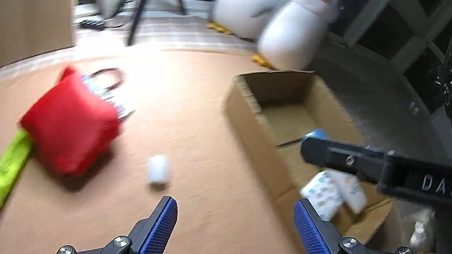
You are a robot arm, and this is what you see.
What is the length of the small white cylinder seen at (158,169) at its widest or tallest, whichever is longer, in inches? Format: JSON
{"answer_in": 1.3}

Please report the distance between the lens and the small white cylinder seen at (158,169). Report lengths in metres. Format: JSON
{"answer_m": 0.211}

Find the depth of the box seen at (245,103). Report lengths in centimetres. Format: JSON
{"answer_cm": 23.8}

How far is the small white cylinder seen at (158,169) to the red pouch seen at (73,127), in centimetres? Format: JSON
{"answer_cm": 10.5}

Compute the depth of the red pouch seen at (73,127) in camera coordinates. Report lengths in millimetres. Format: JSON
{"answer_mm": 165}

